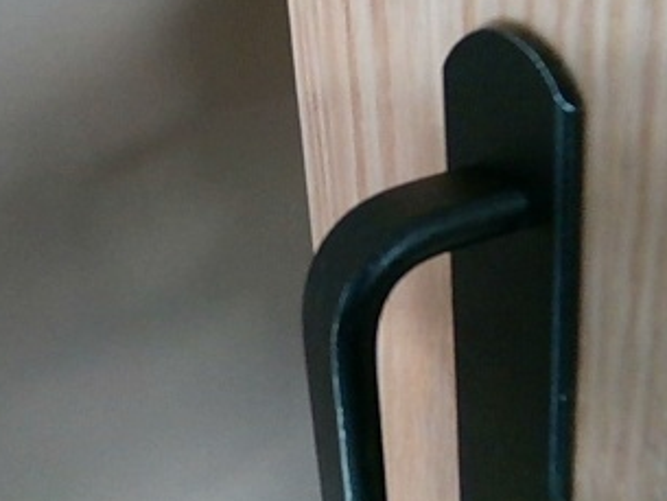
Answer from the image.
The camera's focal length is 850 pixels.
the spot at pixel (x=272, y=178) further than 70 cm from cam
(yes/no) No.
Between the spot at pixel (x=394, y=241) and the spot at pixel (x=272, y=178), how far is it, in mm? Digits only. 241
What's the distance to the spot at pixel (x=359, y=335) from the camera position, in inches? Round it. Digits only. 5
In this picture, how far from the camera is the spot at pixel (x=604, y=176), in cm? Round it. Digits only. 13
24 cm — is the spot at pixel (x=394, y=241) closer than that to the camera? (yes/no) Yes.
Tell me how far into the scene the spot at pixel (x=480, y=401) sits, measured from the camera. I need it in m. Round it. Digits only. 0.16
